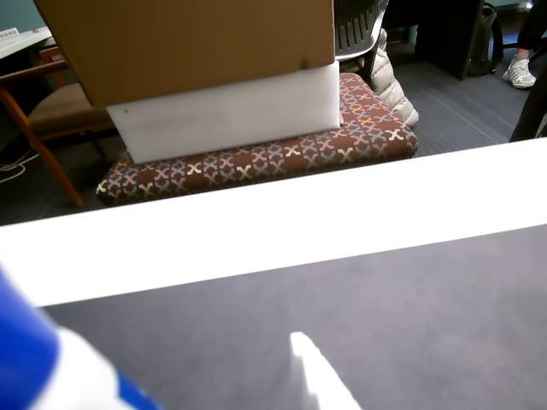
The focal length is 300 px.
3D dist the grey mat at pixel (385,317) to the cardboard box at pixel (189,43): 18.3 inches
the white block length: 15.6 inches
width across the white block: 4.2 inches
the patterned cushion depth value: 20.9 inches
